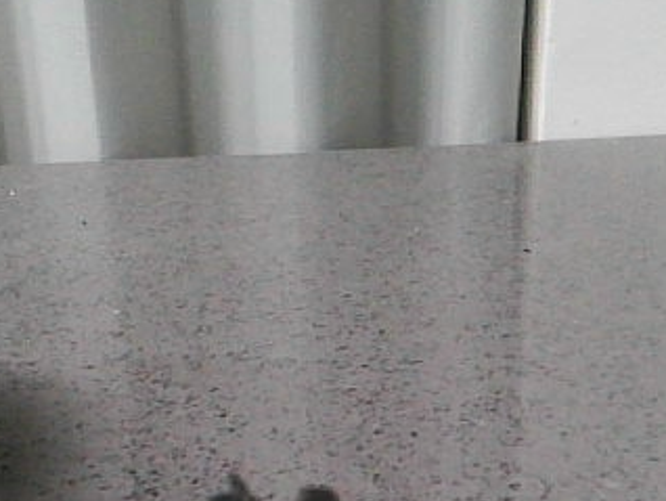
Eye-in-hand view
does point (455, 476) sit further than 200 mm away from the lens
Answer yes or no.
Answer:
Yes.
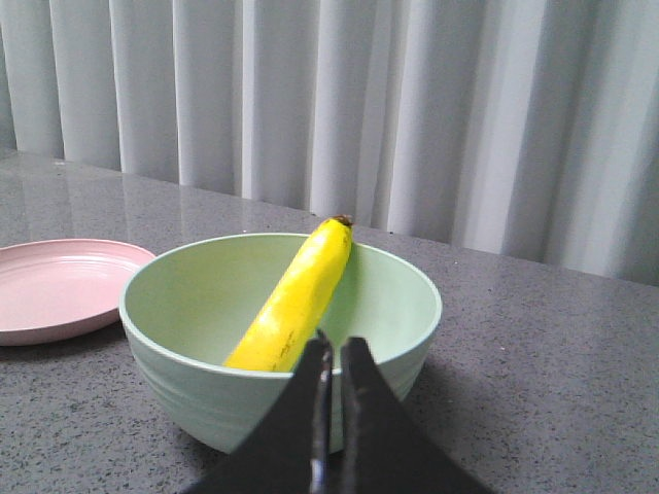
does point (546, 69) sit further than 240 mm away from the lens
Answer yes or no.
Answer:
Yes.
